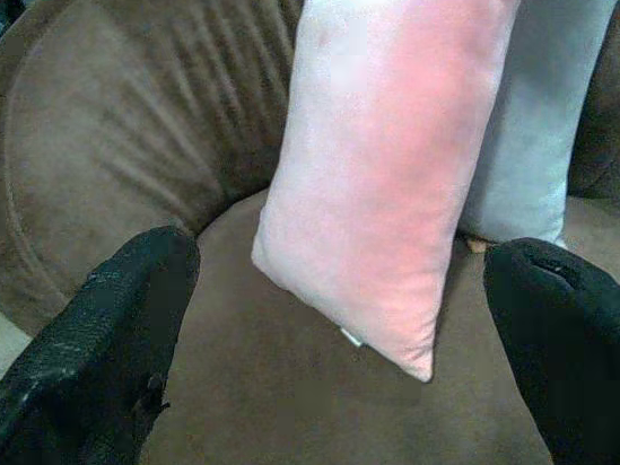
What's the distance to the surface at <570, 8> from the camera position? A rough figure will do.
The surface at <570, 8> sits about 41 centimetres away.

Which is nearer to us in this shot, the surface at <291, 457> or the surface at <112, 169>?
Should be the surface at <291, 457>.

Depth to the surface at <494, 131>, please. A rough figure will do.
Estimated at 48 centimetres.

